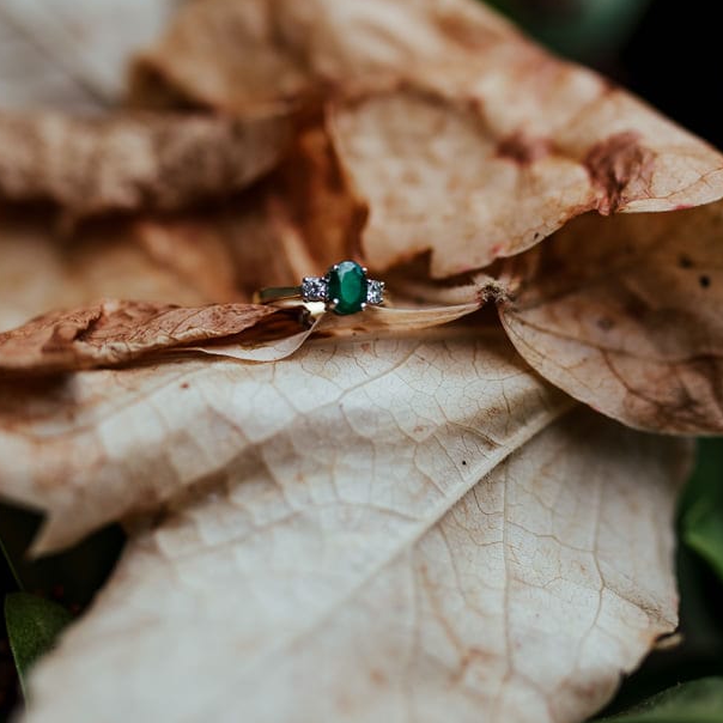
Q1. Out of the green leaf at [692, 710] and the curled dry leaf at [532, 180], which is closer in? Answer in JSON.
A1. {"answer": "green leaf"}

Q2. In this picture, how far from the camera is the ring setting (centimeters)? Answer in JSON.
A2. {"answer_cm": 21}

